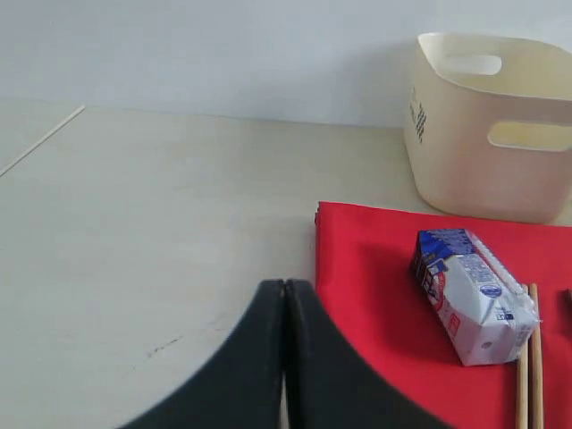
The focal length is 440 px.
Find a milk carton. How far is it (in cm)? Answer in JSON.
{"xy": [470, 298], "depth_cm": 31.2}
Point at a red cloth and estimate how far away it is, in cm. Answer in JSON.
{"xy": [375, 295], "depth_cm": 36.8}
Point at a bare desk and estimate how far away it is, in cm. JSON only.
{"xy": [135, 224], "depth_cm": 45.2}
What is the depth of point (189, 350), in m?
0.33
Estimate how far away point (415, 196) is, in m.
0.52
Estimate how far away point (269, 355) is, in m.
0.08
